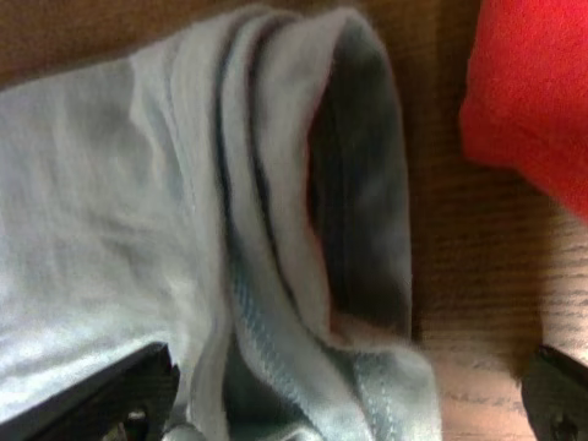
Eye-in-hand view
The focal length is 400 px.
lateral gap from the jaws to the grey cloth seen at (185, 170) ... 3.9 cm to the left
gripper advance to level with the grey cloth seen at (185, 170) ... 1.9 cm
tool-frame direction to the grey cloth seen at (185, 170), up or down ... up
